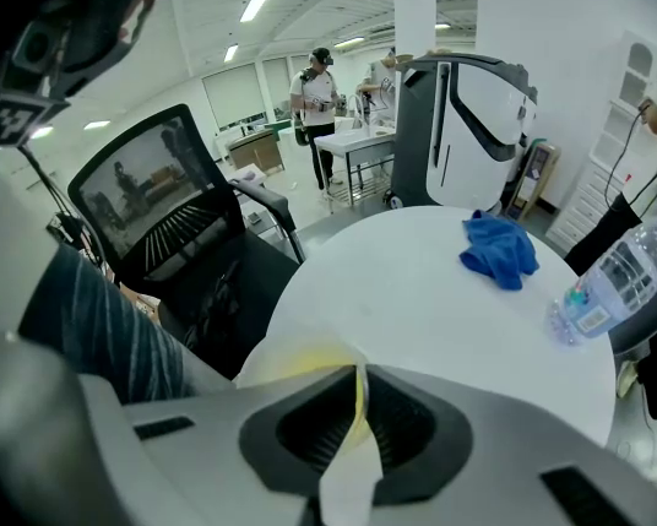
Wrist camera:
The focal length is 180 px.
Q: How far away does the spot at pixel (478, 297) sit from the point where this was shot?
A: About 6.9 inches.
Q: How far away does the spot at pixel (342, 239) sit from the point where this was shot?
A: About 11.5 inches.
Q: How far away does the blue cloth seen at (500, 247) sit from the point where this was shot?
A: About 6.8 inches.
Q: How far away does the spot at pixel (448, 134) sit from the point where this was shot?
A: About 27.3 inches.
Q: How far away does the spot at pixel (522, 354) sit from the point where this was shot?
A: About 4.6 inches.
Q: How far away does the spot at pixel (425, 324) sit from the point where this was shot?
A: About 6.8 inches.
